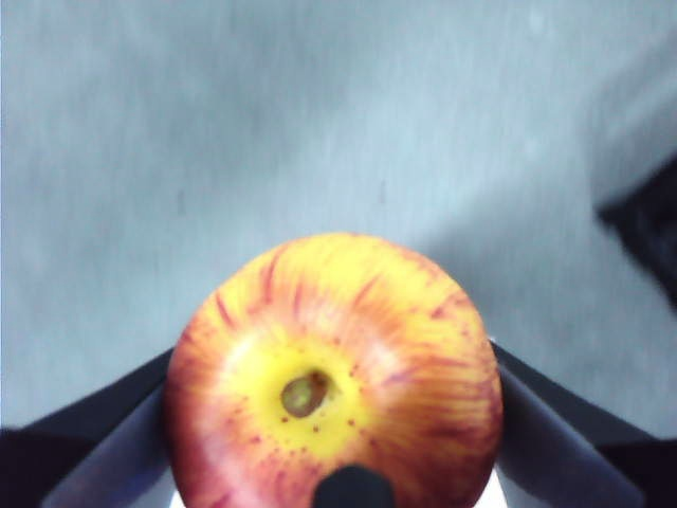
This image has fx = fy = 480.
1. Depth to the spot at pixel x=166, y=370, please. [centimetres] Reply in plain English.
The spot at pixel x=166, y=370 lies at roughly 10.1 centimetres from the camera.
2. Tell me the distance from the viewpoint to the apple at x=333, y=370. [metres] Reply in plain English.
Relative to the camera, the apple at x=333, y=370 sits at a depth of 0.084 metres.
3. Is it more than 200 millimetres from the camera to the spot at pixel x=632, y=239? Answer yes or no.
Yes
